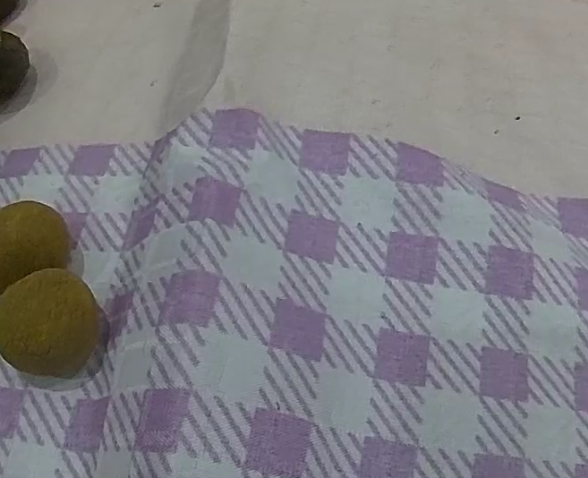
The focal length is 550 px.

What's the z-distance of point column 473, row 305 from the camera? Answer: around 13.0 centimetres
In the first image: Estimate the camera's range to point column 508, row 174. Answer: around 15.5 centimetres
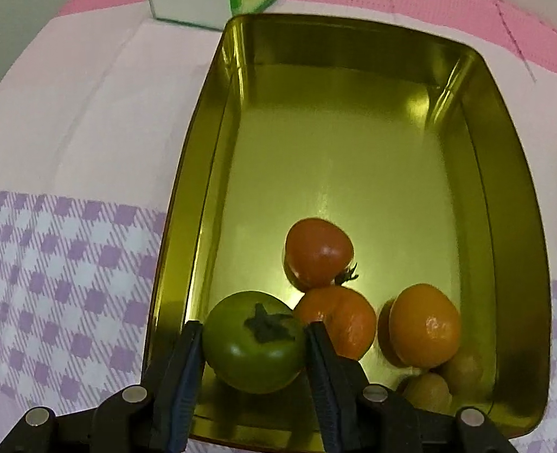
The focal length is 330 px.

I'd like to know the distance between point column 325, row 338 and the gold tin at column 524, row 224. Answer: around 13.0 centimetres
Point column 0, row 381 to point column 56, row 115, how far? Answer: around 21.0 centimetres
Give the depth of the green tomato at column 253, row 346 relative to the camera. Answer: around 9.7 centimetres
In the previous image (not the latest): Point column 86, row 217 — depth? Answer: around 14.6 centimetres
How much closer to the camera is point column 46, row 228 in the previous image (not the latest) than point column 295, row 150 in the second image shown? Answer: 7.6 centimetres
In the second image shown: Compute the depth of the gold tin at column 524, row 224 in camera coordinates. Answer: around 14.3 centimetres
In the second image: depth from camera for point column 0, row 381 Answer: around 14.2 centimetres
